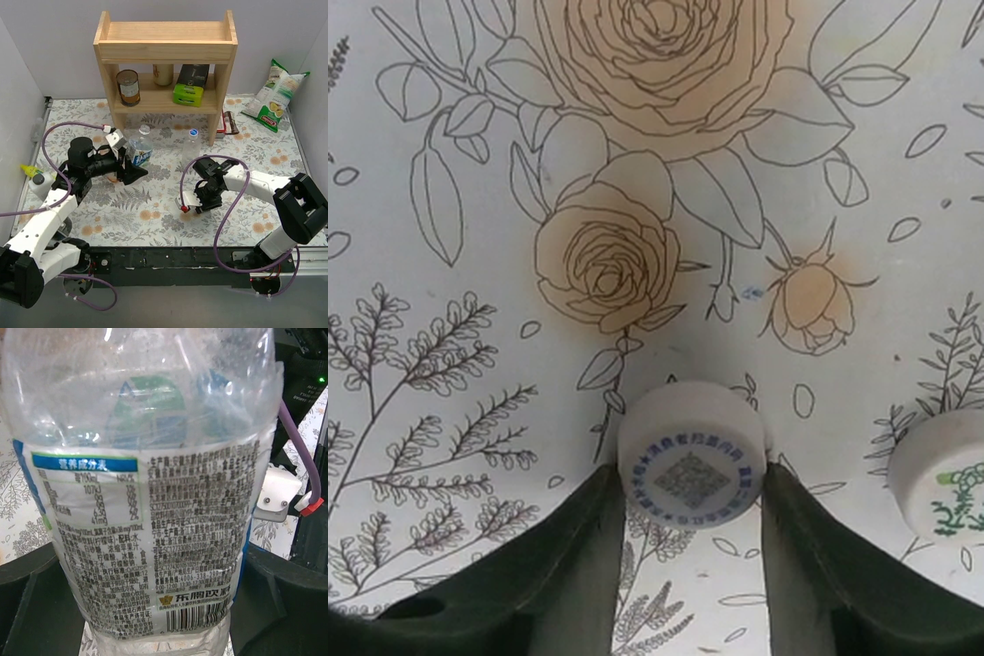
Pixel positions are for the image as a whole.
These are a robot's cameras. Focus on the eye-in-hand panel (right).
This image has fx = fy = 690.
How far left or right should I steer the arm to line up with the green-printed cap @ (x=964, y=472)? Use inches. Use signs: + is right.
2.2
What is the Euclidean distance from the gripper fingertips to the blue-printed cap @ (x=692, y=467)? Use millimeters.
13
